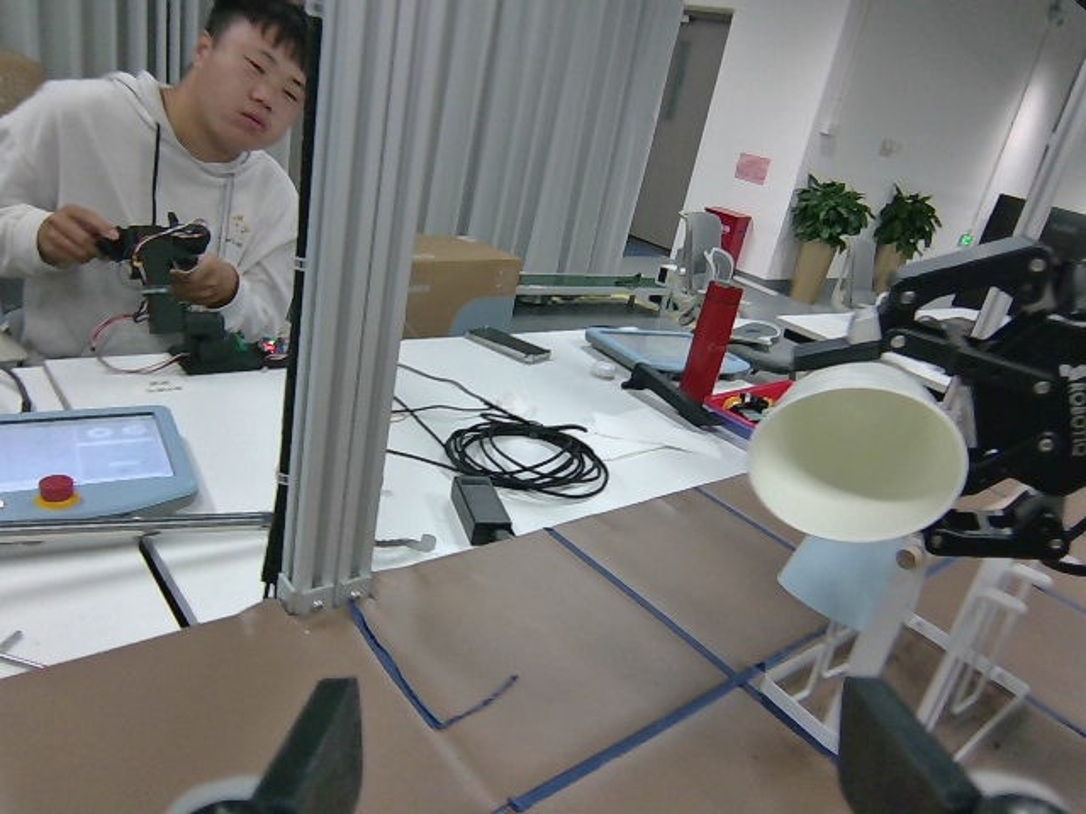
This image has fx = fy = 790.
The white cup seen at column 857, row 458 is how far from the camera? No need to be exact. About 38 centimeters.
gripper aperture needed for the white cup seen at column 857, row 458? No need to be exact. About 9 centimeters.
